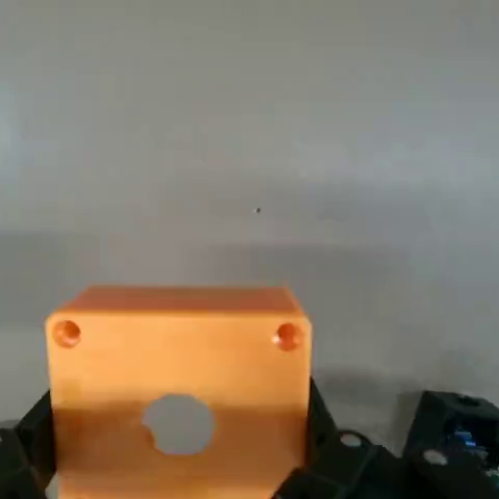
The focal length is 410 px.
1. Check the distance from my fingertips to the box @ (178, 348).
Close to 1.9 in.
